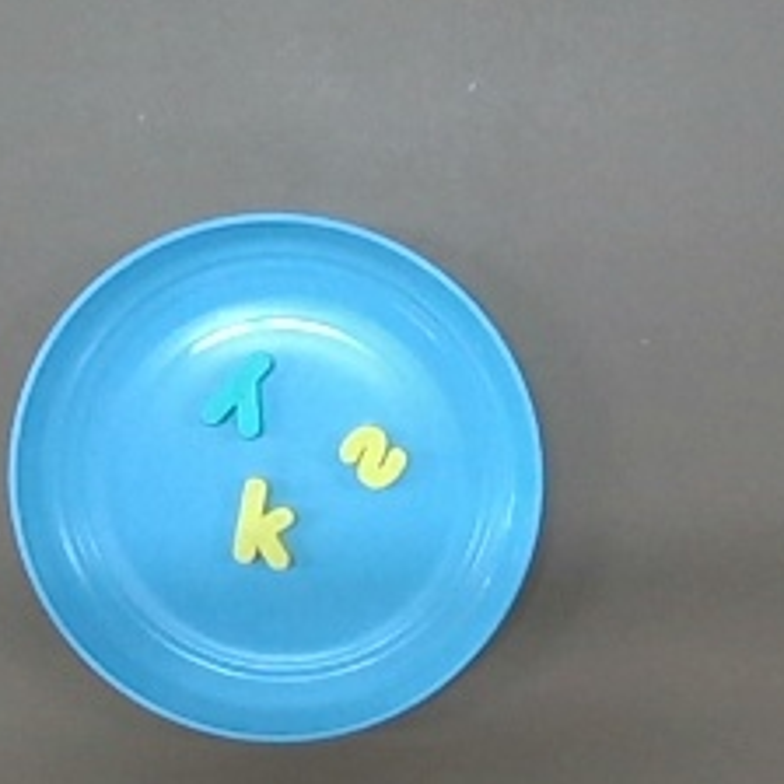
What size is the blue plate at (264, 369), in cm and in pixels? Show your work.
Actual size ~ 19.7 cm
Opposite edges: (8, 477), (540, 477)
Apparent size = 540 - 8 = 532 px
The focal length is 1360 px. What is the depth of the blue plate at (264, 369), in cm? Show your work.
Depth = focal length * actual size / apparent size = 1360 * 19.7 / 532 = 50.4 cm
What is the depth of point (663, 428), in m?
0.524
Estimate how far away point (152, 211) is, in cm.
51.7
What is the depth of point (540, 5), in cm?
50.8
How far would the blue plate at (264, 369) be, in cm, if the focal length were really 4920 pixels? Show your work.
Depth = focal length * actual size / apparent size = 4920 * 19.7 / 532 = 182.2 cm
